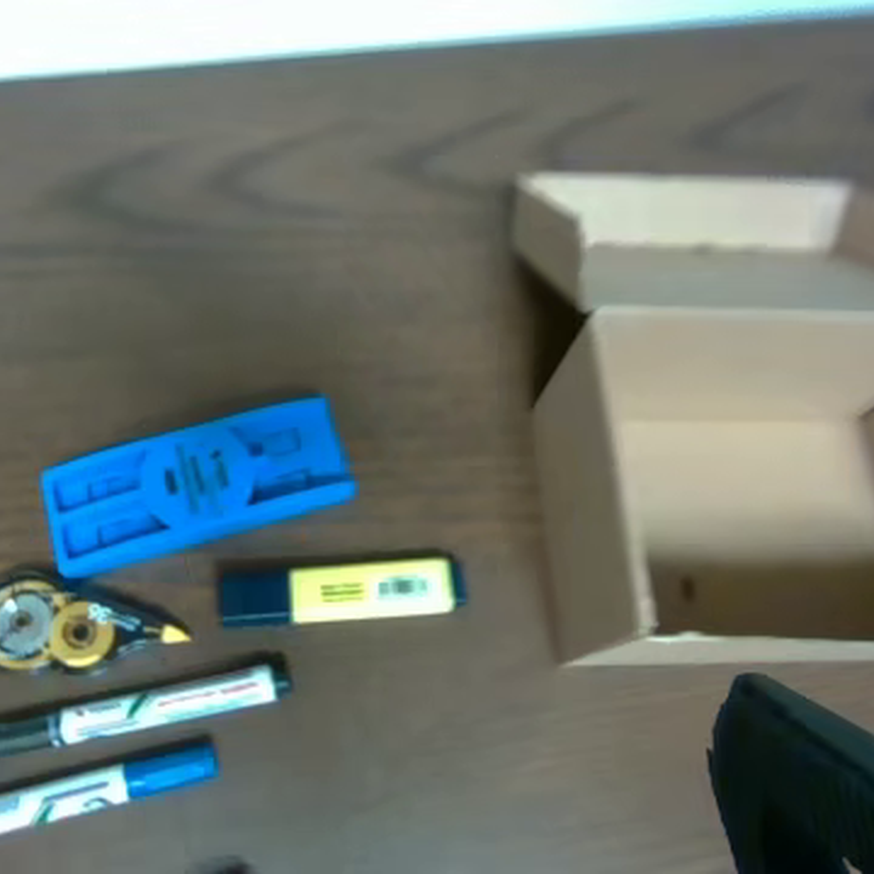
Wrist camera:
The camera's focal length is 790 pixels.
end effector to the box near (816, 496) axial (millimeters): 289
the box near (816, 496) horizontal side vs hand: right
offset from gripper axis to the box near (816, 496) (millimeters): 250 to the right and 138 down
